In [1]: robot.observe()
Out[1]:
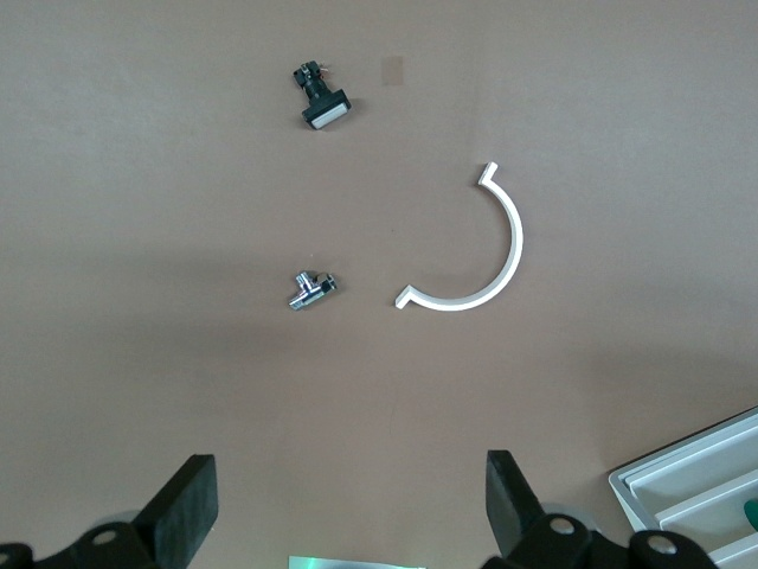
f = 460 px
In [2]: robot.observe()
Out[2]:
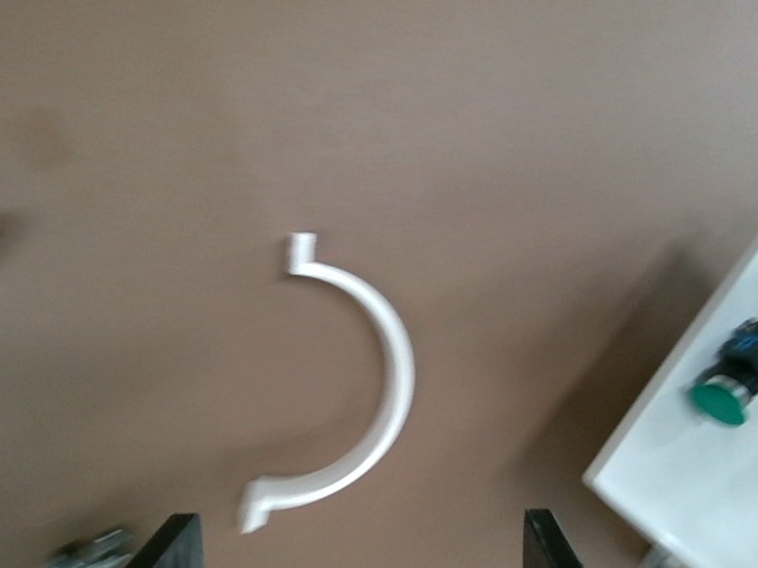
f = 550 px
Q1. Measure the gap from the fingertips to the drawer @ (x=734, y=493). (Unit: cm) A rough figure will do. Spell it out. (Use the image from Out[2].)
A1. Thirty-eight centimetres

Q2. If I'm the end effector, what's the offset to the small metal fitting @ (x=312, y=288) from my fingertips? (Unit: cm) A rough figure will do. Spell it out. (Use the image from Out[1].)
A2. Left: seven centimetres, then up: three centimetres, then forward: thirty-seven centimetres

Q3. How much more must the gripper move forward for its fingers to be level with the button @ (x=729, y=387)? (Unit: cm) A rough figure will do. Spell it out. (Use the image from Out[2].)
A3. Twenty centimetres

